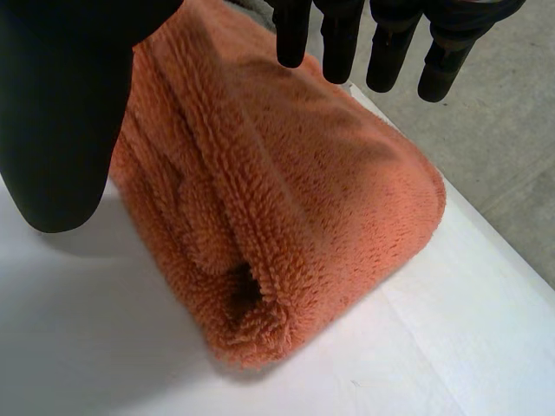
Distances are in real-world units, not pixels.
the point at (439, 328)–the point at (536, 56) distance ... 63.4 centimeters
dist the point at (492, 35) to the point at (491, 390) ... 69.4 centimeters
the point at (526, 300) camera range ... 37.8 centimeters
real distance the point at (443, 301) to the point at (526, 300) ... 22.5 centimeters
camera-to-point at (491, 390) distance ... 19.0 centimeters
